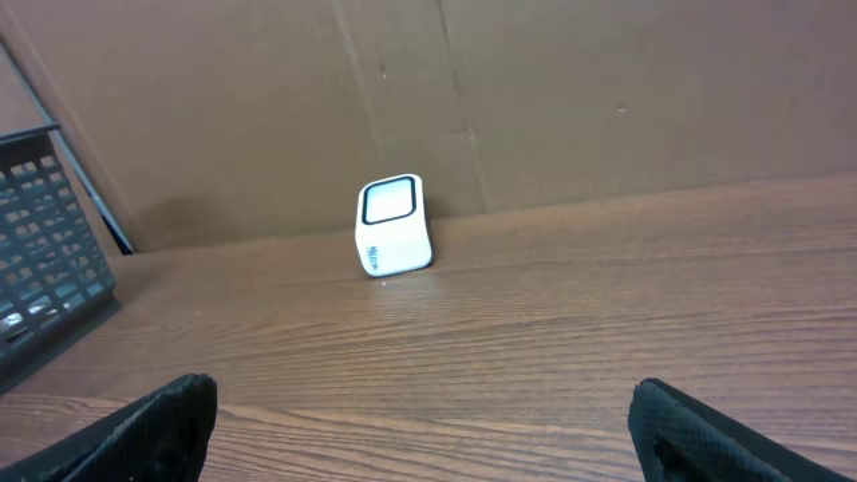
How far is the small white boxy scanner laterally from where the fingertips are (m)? left: 0.043
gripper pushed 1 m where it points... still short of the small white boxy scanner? Nope.
